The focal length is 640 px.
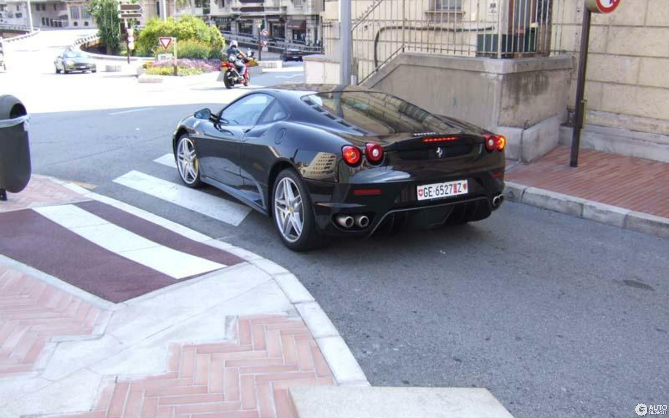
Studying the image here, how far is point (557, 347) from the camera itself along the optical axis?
13.1ft

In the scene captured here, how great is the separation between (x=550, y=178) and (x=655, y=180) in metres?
1.25

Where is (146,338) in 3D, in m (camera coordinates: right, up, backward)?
(-1.17, -0.81, -4.02)

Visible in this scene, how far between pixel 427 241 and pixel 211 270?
6.80ft

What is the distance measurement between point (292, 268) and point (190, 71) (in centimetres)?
2585

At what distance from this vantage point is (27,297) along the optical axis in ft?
15.1

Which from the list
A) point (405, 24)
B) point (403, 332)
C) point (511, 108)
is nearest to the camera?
point (403, 332)

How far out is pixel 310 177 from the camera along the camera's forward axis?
538 cm

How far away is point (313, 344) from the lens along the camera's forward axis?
3922 millimetres

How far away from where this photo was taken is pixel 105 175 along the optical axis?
30.2 feet

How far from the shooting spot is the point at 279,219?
234 inches

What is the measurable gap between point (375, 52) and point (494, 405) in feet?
31.4

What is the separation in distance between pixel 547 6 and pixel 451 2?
344 centimetres

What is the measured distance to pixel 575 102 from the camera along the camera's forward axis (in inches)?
365

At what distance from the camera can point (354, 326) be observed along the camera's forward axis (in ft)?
14.0

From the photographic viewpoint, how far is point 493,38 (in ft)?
29.6

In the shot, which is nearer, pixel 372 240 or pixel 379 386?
pixel 379 386

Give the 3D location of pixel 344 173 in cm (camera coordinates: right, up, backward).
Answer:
(8, 29, -516)

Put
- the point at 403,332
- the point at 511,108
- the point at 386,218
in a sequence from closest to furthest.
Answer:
the point at 403,332 < the point at 386,218 < the point at 511,108

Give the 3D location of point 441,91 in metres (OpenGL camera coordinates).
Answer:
(1.59, 1.75, -9.57)

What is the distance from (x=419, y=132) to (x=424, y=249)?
1.08 meters

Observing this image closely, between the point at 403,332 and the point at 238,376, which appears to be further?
the point at 403,332

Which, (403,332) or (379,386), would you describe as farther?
(403,332)
